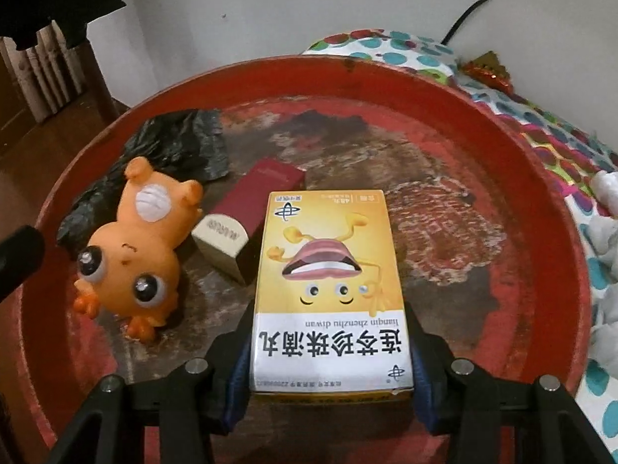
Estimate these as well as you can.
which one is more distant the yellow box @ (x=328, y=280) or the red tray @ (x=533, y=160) red tray
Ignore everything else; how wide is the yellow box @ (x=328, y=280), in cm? 5.0
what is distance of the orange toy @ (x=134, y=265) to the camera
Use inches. 4.4
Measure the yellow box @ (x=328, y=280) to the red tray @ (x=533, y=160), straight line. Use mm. 155
